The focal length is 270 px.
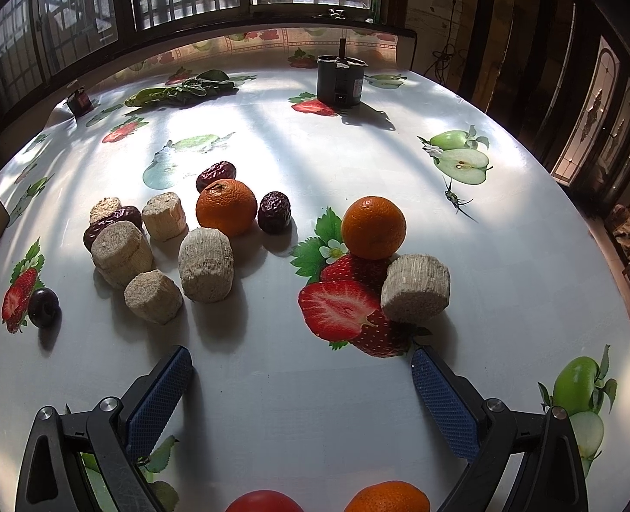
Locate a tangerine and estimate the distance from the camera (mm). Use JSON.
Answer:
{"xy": [226, 206], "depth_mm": 132}

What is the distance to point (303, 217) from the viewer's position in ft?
0.529

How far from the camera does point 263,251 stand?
14.4cm

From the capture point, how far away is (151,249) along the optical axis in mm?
142

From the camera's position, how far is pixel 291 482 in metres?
0.076

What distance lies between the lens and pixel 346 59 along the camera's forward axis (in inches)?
10.56

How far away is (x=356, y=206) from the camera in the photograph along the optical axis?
13.2 cm

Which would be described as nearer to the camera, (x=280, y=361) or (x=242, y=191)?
(x=280, y=361)

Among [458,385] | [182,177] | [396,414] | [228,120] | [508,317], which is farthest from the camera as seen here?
[228,120]

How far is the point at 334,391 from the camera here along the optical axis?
0.330 ft

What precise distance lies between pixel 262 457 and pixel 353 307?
80 millimetres

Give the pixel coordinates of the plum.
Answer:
[44, 300]

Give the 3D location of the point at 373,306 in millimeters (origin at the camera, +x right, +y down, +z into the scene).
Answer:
(29, 25, 126)

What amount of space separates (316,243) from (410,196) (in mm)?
86

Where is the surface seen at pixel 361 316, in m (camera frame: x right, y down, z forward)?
(0.022, 0.029, 0.123)

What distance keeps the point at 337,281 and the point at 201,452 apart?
0.342ft

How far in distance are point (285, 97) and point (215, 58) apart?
1.006 feet

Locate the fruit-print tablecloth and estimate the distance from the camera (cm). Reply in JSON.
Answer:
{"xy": [305, 405], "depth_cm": 9.7}

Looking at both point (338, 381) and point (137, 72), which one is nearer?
point (338, 381)

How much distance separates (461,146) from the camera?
8.91 inches
